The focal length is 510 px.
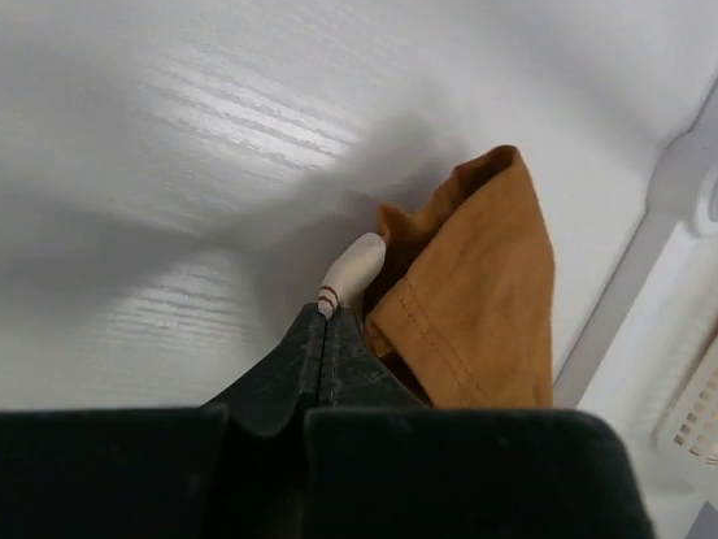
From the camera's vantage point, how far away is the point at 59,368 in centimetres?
14.8

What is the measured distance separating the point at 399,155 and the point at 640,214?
0.619 feet

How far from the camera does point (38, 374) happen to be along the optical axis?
5.74 inches

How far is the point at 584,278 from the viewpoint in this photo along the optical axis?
0.291 m

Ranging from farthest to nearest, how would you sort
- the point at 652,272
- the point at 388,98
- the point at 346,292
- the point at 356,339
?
the point at 652,272 → the point at 388,98 → the point at 346,292 → the point at 356,339

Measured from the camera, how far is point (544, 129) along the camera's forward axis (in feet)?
0.745

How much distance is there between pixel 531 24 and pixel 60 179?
0.589 feet

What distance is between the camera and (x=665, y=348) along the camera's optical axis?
1.287ft

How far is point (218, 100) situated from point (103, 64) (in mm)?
31

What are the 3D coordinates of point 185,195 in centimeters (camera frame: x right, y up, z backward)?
(-5.2, 2.2, -15.0)

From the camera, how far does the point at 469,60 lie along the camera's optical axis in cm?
19.0

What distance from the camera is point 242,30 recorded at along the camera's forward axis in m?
0.142

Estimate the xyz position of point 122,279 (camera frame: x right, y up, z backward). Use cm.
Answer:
(-7.0, -0.3, -14.9)

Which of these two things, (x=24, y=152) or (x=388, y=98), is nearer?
(x=24, y=152)

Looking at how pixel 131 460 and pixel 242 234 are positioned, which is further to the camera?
pixel 242 234

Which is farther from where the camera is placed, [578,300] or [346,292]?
[578,300]

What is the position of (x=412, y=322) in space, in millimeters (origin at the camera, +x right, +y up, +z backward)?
(16, -16, -155)

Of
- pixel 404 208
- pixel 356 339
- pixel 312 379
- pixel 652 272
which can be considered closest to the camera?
pixel 312 379

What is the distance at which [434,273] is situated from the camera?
16.0cm

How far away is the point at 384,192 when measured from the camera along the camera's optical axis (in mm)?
191

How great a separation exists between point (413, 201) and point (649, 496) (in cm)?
46.9

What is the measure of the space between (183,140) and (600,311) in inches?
10.30
